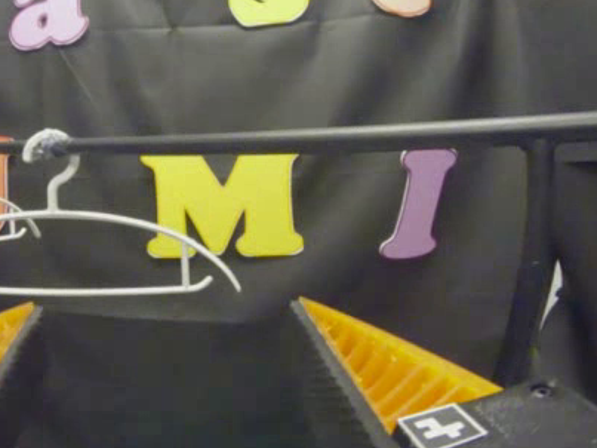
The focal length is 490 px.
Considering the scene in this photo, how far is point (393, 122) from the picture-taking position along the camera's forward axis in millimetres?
1043

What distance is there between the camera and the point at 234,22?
1.00 metres

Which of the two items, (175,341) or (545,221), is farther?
(175,341)

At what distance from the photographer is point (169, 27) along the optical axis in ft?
3.23

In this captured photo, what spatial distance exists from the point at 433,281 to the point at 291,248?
1.144 ft

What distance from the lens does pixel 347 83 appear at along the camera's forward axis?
101.4 cm

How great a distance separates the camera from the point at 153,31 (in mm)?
978

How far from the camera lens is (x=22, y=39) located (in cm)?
94.8

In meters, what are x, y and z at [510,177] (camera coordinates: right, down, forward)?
(0.502, -0.093, 1.036)

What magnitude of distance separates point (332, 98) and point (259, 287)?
489mm

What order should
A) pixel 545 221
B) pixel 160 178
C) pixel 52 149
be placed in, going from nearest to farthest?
1. pixel 545 221
2. pixel 52 149
3. pixel 160 178

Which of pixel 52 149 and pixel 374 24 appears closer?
pixel 52 149

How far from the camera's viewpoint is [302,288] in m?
1.04

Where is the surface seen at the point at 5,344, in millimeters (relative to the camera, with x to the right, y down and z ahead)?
(-94, 53, 136)

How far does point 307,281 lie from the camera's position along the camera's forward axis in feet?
3.42

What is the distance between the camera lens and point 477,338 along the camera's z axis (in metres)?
1.09

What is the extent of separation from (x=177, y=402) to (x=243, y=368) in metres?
0.19

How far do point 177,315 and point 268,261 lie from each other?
9.60 inches

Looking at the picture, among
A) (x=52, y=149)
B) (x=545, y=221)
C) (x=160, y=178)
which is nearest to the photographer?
(x=545, y=221)

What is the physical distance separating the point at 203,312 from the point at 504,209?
0.73 metres

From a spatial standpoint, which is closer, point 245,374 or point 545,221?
point 545,221

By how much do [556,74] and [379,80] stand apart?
413mm

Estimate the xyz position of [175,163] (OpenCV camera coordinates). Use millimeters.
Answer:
(-261, -143, 979)
